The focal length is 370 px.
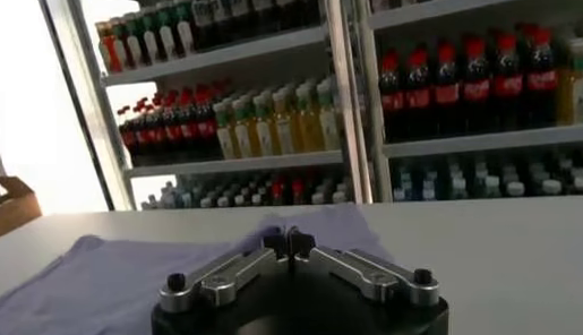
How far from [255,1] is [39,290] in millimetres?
933

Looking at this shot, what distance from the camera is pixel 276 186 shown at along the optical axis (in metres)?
1.28

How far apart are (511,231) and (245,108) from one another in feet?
3.00

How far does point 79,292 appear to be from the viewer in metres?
0.50

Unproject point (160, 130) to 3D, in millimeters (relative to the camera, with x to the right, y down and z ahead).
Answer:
(-478, -134, 1335)

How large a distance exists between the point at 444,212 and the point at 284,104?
28.89 inches

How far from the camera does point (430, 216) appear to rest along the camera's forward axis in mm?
512

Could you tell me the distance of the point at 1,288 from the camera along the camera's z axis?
55.9 centimetres

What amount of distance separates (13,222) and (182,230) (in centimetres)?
250.9

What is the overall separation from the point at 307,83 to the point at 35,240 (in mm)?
847

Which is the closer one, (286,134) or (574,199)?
(574,199)

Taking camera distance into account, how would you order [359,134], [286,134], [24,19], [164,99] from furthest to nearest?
[24,19] > [164,99] > [286,134] > [359,134]

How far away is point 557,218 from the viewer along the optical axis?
451mm

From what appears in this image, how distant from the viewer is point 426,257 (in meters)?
0.43

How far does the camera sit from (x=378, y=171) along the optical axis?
43.16 inches

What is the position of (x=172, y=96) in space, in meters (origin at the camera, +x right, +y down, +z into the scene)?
(-0.470, -0.279, 1.451)

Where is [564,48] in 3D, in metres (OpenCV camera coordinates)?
(0.675, -0.296, 0.939)

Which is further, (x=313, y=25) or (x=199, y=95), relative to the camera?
(x=199, y=95)

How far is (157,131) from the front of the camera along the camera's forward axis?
4.395 ft

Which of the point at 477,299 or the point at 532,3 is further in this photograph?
the point at 532,3

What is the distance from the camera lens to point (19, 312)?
47.2cm

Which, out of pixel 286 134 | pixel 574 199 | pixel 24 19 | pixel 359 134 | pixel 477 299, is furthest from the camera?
pixel 24 19

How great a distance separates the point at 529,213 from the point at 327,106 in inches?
27.98
